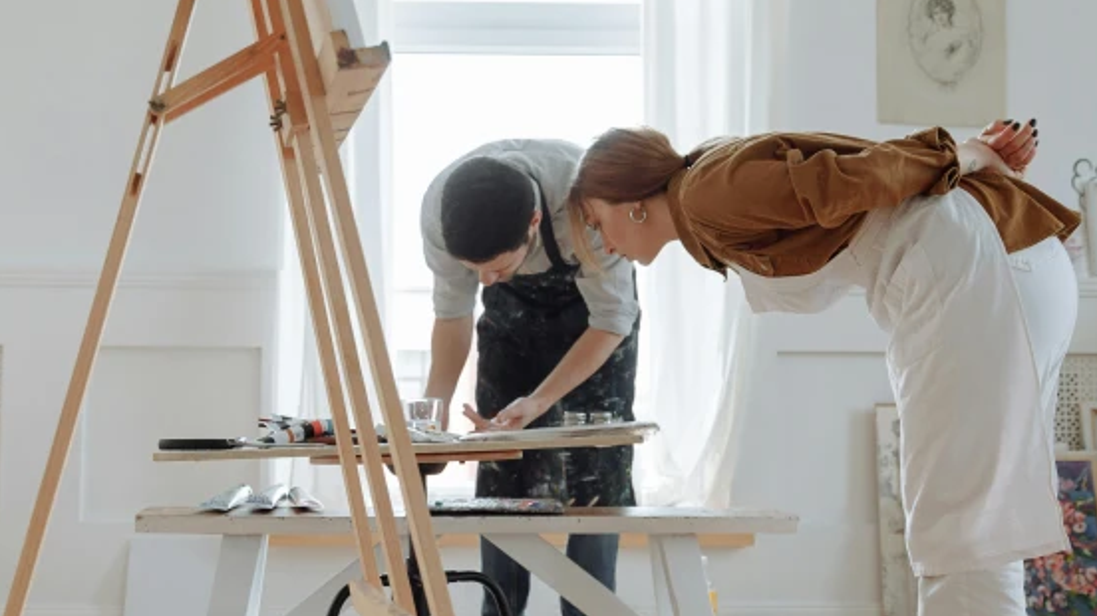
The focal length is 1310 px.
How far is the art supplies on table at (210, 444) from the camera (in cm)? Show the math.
Edges: (157, 445), (250, 443)
Actual span ~ 13.8 cm
Span in pixels = sqrt((250 - 157)**2 + (445 - 443)**2) = 93 px
Distance = focal length * actual span / span in pixels = 1310 * 13.8 / 93 = 194.4 cm
